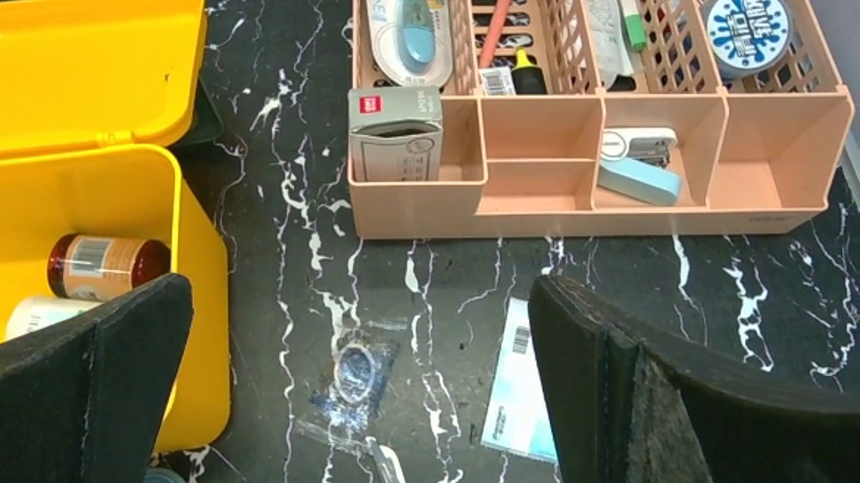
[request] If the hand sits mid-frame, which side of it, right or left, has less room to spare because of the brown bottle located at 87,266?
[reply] left
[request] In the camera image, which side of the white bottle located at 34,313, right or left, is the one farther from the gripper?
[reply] left
